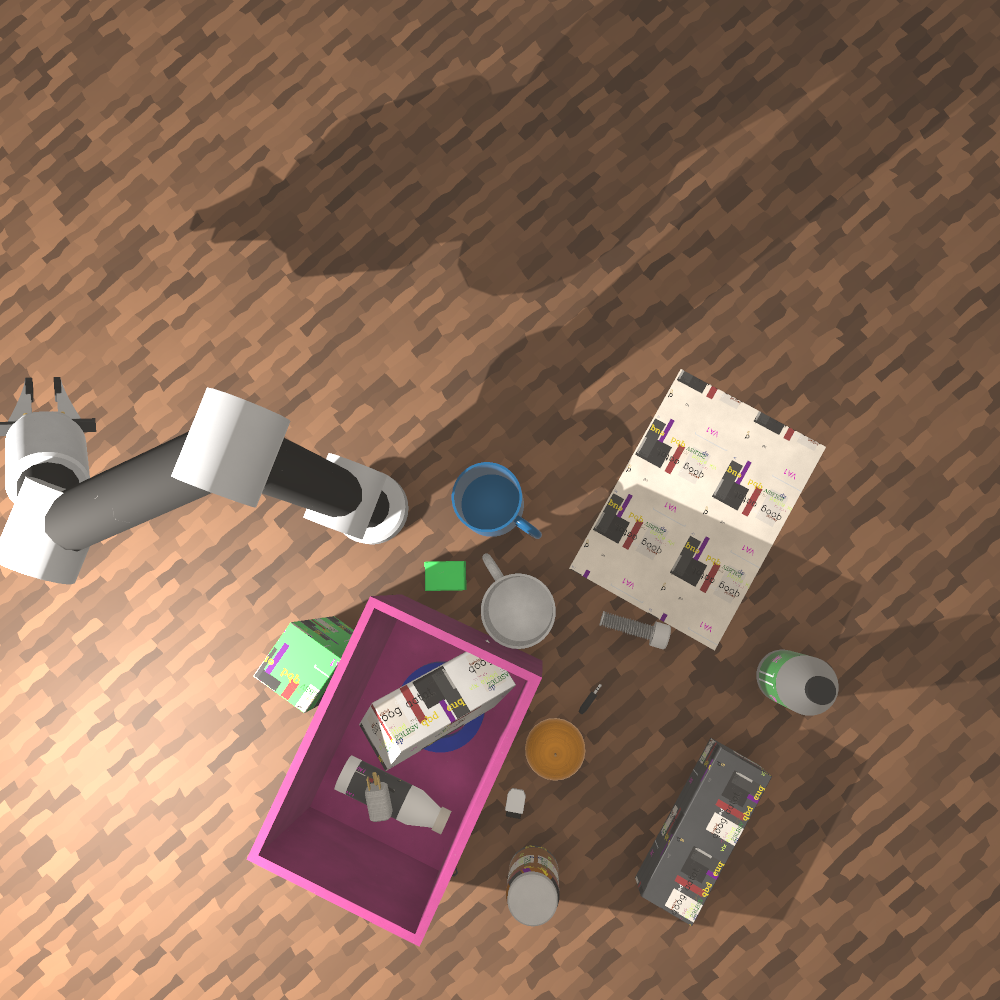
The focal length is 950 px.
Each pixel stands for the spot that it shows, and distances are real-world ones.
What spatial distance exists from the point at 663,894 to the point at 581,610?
346 millimetres

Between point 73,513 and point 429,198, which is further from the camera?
point 429,198

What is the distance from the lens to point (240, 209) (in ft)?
4.190

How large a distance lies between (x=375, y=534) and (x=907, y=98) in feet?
2.958

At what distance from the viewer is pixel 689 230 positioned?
124.5 centimetres

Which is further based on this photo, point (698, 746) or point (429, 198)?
point (429, 198)

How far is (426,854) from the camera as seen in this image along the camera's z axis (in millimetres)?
1186

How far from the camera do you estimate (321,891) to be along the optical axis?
97.6 centimetres

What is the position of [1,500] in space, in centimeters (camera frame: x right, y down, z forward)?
(-66.3, 0.1, 125.7)

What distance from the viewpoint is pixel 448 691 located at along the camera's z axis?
41.91 inches

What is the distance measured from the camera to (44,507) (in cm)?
81.7

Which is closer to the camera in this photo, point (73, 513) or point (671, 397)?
point (73, 513)

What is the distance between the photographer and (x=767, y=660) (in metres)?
1.162

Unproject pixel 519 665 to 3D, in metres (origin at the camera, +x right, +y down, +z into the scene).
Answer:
(0.021, 0.175, 1.002)

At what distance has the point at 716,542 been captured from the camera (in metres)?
1.206

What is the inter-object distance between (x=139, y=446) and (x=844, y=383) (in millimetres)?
926

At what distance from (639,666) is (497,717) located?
191 mm

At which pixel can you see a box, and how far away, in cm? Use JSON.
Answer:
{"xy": [433, 707], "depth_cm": 105.1}

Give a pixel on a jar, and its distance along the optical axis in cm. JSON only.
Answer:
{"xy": [533, 886], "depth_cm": 106.4}
